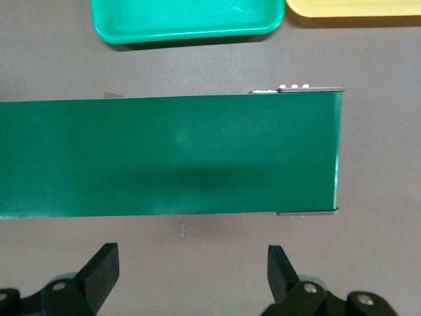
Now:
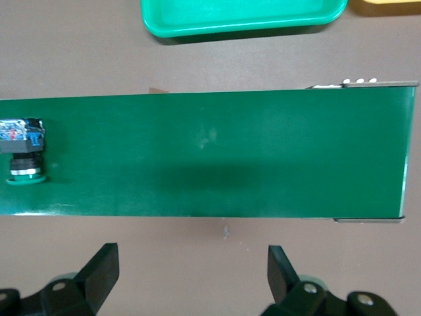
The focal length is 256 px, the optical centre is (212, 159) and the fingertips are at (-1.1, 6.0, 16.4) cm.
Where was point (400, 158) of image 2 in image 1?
[331, 157]
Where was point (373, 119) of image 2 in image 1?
[307, 121]
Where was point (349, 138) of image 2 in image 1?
[287, 139]
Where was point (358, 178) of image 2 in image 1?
[297, 174]
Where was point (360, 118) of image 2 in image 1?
[296, 120]
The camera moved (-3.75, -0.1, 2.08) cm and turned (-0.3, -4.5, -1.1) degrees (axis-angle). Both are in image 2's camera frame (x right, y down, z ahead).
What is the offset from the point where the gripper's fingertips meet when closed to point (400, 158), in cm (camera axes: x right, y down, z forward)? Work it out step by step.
Same point in image 1: (331, 157)
Lens distortion: small
Without the rotation = (331, 157) rotated by (0.3, 4.5, 1.1) degrees = (356, 158)
Shift in x = 356 − 400 = -44 px
Pixels from centre = 356 − 212 = 144 px
Depth = (focal length × move right − pixels from centre × move ahead) ÷ shift = (256 × (-3.75) − 144 × 2.08) ÷ (-44) = (-960 − 299.52) ÷ (-44) = -1259.52 ÷ (-44) = 28.6 cm
Right of the camera ≈ 21.3 cm
Down from the camera ≈ 0.0 cm
From the fingertips = (right, down, depth) − fingertips = (21.3, 0.0, 28.6) − (-1.1, 6.0, 16.4) = (22.4, -6.0, 12.2) cm
Between the fingers? no
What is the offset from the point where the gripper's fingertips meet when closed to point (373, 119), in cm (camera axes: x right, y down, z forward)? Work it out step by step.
Same point in image 1: (307, 121)
Lens distortion: small
Without the rotation = (307, 121) rotated by (0.3, 4.5, 1.1) degrees = (331, 120)
Shift in x = 331 − 373 = -42 px
Pixels from centre = 331 − 212 = 119 px
Depth = (focal length × move right − pixels from centre × move ahead) ÷ shift = (256 × (-3.75) − 119 × 2.08) ÷ (-42) = (-960 − 247.52) ÷ (-42) = -1207.52 ÷ (-42) = 28.8 cm
Right of the camera ≈ 18.4 cm
Down from the camera ≈ -4.5 cm
From the fingertips = (right, down, depth) − fingertips = (18.4, -4.5, 28.8) − (-1.1, 6.0, 16.4) = (19.5, -10.5, 12.4) cm
Between the fingers? no
